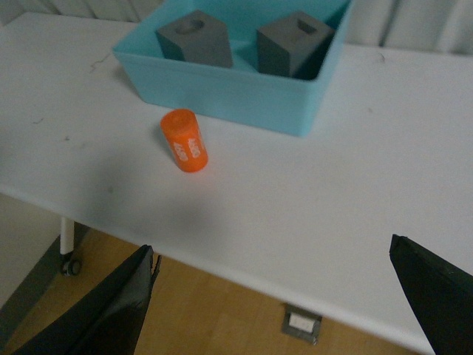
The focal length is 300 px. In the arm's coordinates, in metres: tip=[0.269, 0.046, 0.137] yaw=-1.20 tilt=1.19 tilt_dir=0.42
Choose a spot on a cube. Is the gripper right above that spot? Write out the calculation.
Cube: at (196, 38)
Where the gripper would land: (270, 350)
Gap right in the picture ≈ -0.090 m
Gap up in the picture ≈ 0.421 m
Picture right, in the arm's axes = (cos(yaw), sin(yaw)) = (cos(-1.20), sin(-1.20)) = (0.362, -0.932)
Picture up, in the arm's axes = (-sin(yaw), cos(yaw)) = (0.932, 0.362)
Move = gap right × picture right + gap up × picture up = -0.090 × (0.362, -0.932) + 0.421 × (0.932, 0.362) = (0.360, 0.236) m
Target = tip + move = (0.269, 0.046) + (0.360, 0.236) = (0.629, 0.282) m
Distance to move = √(0.360² + 0.236²) = 0.430 m
Lined up (within 0.02 m)? 0.430 ≥ 0.02, so no
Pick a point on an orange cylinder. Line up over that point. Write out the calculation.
Orange cylinder: at (179, 126)
Where the gripper would land: (270, 350)
Gap right in the picture ≈ -0.096 m
Gap up in the picture ≈ 0.231 m
Picture right, in the arm's axes = (cos(yaw), sin(yaw)) = (cos(-1.20), sin(-1.20)) = (0.362, -0.932)
Picture up, in the arm's axes = (-sin(yaw), cos(yaw)) = (0.932, 0.362)
Move = gap right × picture right + gap up × picture up = -0.096 × (0.362, -0.932) + 0.231 × (0.932, 0.362) = (0.181, 0.173) m
Target = tip + move = (0.269, 0.046) + (0.181, 0.173) = (0.450, 0.219) m
Distance to move = √(0.181² + 0.173²) = 0.250 m
Lined up before moving (within 0.02 m)? 0.250 ≥ 0.02, so no
